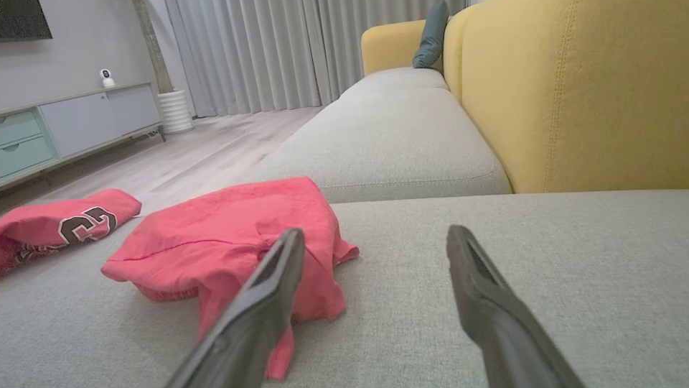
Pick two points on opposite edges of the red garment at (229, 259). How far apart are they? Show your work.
Physical span ≈ 20.3 cm
Endpoints: (105, 274), (350, 245)
Span in pixels = √((350 − 105)² + (274 − 245)²) = 247 px
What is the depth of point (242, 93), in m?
3.958
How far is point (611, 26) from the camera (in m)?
0.454
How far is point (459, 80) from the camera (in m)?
1.604
